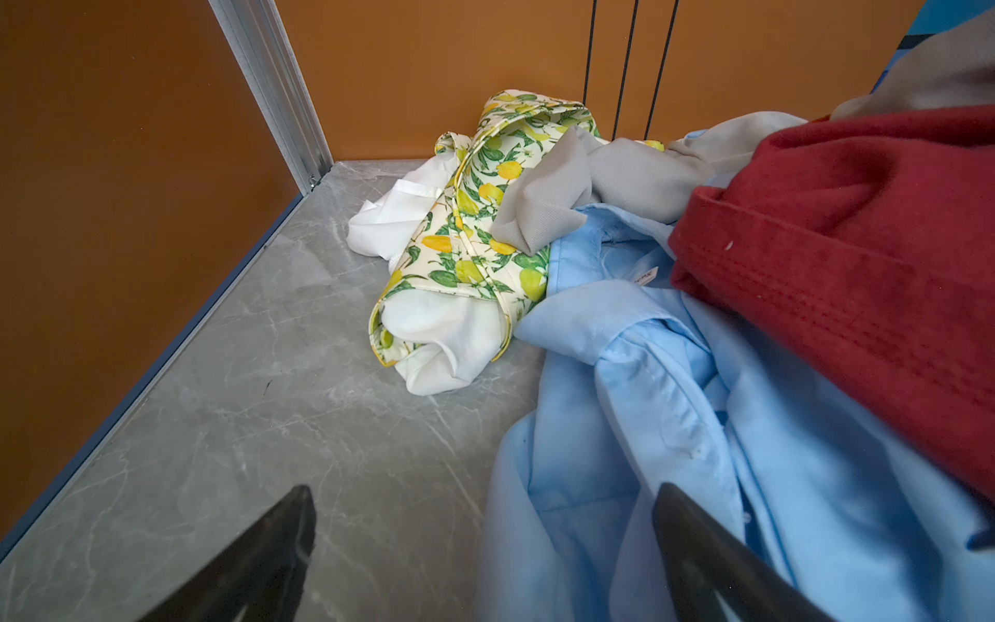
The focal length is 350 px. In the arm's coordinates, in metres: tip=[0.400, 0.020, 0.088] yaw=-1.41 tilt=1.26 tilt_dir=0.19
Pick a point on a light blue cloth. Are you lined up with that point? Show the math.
Light blue cloth: at (675, 398)
Going straight down, the gripper lands at: (496, 569)
Offset right in the picture: about 0.066 m
Offset up in the picture: about 0.032 m
Picture right, in the arm's axes = (cos(yaw), sin(yaw)) = (cos(-1.41), sin(-1.41)) = (0.160, -0.987)
Picture up, in the arm's axes = (-sin(yaw), cos(yaw)) = (0.987, 0.160)
Move = offset right * picture right + offset up * picture up = 0.066 * (0.160, -0.987) + 0.032 * (0.987, 0.160) = (0.042, -0.060) m
New position = tip + move = (0.400, 0.020) + (0.042, -0.060) = (0.442, -0.040) m
Length of the move = sqrt(0.042^2 + (-0.060)^2) = 0.073 m
Lined up (within 0.02 m)? 0.073 >= 0.02, so no
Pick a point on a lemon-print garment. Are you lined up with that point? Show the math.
Lemon-print garment: at (464, 286)
Going straight down, the gripper lands at: (496, 569)
Offset right in the picture: about -0.014 m
Offset up in the picture: about 0.126 m
Picture right, in the arm's axes = (cos(yaw), sin(yaw)) = (cos(-1.41), sin(-1.41)) = (0.160, -0.987)
Picture up, in the arm's axes = (-sin(yaw), cos(yaw)) = (0.987, 0.160)
Move = offset right * picture right + offset up * picture up = -0.014 * (0.160, -0.987) + 0.126 * (0.987, 0.160) = (0.122, 0.034) m
New position = tip + move = (0.400, 0.020) + (0.122, 0.034) = (0.522, 0.054) m
Length of the move = sqrt(0.122^2 + 0.034^2) = 0.127 m
Lined up (within 0.02 m)? 0.127 >= 0.02, so no
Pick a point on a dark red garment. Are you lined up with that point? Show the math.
Dark red garment: at (841, 244)
Going straight down, the gripper lands at: (496, 569)
Offset right in the picture: about 0.115 m
Offset up in the picture: about 0.057 m
Picture right, in the arm's axes = (cos(yaw), sin(yaw)) = (cos(-1.41), sin(-1.41)) = (0.160, -0.987)
Picture up, in the arm's axes = (-sin(yaw), cos(yaw)) = (0.987, 0.160)
Move = offset right * picture right + offset up * picture up = 0.115 * (0.160, -0.987) + 0.057 * (0.987, 0.160) = (0.075, -0.104) m
New position = tip + move = (0.400, 0.020) + (0.075, -0.104) = (0.475, -0.084) m
Length of the move = sqrt(0.075^2 + (-0.104)^2) = 0.128 m
Lined up (within 0.02 m)? 0.128 >= 0.02, so no
